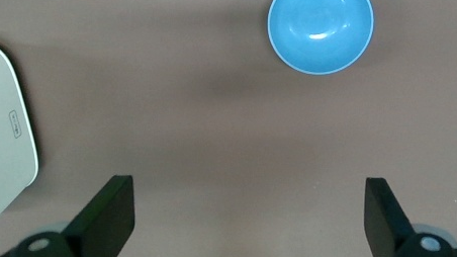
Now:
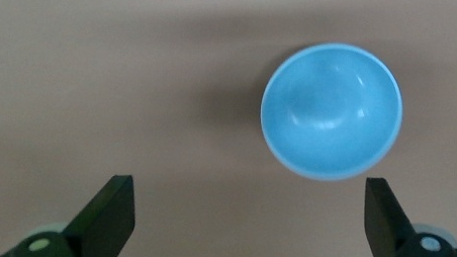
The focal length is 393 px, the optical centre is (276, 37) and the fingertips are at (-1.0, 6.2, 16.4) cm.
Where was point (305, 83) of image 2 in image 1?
[301, 3]
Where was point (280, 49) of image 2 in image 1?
out of view
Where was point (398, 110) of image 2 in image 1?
[371, 23]
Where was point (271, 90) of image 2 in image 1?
[275, 6]
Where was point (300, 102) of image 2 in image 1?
[298, 18]
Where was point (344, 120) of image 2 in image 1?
[331, 33]
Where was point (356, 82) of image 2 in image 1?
[339, 2]
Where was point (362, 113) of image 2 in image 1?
[344, 27]
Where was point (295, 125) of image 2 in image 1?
[295, 36]
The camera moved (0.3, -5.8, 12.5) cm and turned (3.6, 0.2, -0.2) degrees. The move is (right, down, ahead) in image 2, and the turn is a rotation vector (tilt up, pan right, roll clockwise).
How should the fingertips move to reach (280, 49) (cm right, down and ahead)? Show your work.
Same point in image 1: out of view, so can't triangulate
Depth by eye ≈ 40.6 cm
Right of the camera = (x − centre x) × depth / focal length = (280 − 276) × 40.6 / 393 = 0.4 cm
Down from the camera = (y − centre y) × depth / focal length = (49 − 37) × 40.6 / 393 = 1.2 cm
Offset = (right, down, depth) − fingertips = (0.4, 1.2, 40.6) − (-1.0, 6.2, 16.4) = (1.4, -5.0, 24.2) cm
Would closing now pinch that exact spot? no
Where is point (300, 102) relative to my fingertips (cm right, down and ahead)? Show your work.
Same point in image 1: (298, 18)
Lens distortion: small
Corrected for the turn = (298, 18) rotated by (-3.6, -0.2, 0.2) degrees = (297, 43)
Parallax in y = 43 − 102 = -59 px
Pixels from centre = 43 − 37 = 6 px
Depth = (focal length × move down − pixels from centre × move ahead) / parallax = (393 × (-5.8) − 6 × 12.5) / (-59) = (-2279.4 − 75) / (-59) = -2354.4 / (-59) = 39.9 cm
Right of the camera = (x − centre x) × depth / focal length = (300 − 276) × 39.9 / 393 = 2.4 cm
Down from the camera = (y − centre y) × depth / focal length = (102 − 37) × 39.9 / 393 = 6.6 cm
Offset = (right, down, depth) − fingertips = (2.4, 6.6, 39.9) − (-1.0, 6.2, 16.4) = (3.4, 0.4, 23.5) cm
Would closing now pinch that exact spot? no
